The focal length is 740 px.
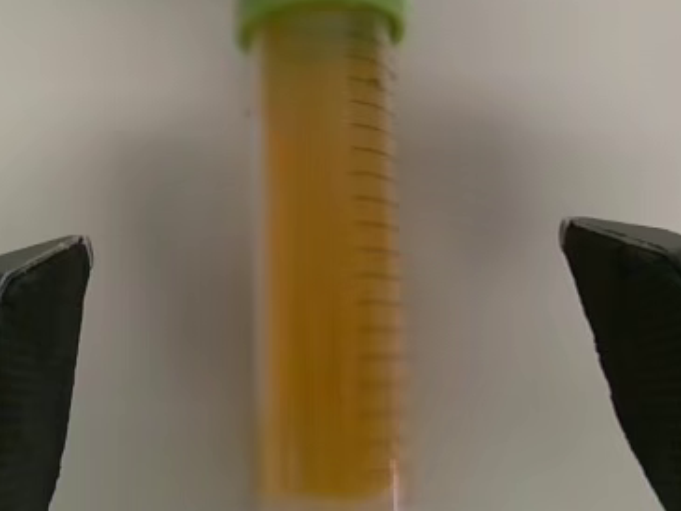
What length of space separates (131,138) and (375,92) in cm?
5.1

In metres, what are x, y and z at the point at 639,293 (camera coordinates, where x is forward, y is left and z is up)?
(0.086, -0.033, -0.004)

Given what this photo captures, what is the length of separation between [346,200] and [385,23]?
0.112ft

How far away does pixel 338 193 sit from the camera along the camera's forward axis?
0.121 meters

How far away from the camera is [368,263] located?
122mm

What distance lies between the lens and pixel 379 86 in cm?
12.7

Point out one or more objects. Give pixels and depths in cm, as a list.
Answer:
- yellow test tube (327, 269): 12.0 cm

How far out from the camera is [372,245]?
12.2 cm

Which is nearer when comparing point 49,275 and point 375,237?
point 49,275

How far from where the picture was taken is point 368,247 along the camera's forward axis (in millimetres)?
122

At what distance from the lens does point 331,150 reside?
0.122m

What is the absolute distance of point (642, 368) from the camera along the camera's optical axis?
87 mm

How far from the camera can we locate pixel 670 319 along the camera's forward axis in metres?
0.080

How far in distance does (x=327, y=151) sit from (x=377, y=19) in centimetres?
2.6

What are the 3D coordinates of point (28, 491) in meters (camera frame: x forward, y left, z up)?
(0.075, 0.032, -0.024)

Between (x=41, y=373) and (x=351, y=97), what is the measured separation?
68 mm
